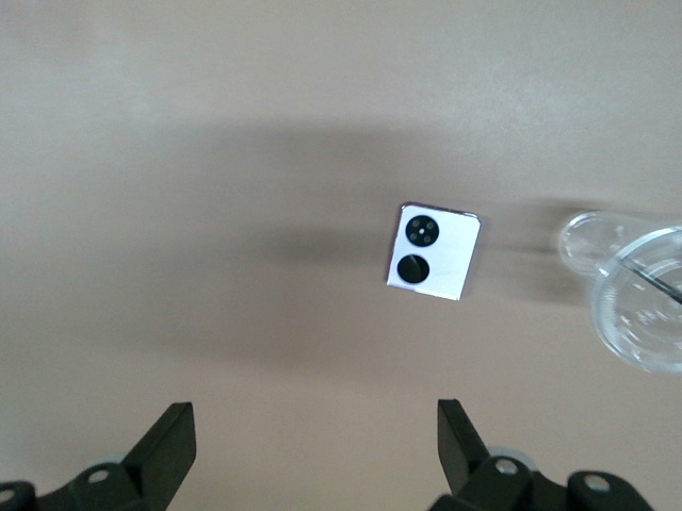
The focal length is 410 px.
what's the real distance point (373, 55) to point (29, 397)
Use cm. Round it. approximately 64 centimeters
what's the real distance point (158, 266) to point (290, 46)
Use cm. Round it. approximately 28 centimeters
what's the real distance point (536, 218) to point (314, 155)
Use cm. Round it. approximately 22 centimeters
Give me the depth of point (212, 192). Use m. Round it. approximately 0.43 meters
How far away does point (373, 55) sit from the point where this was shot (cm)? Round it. approximately 37 centimeters
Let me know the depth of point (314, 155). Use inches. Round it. approximately 16 inches
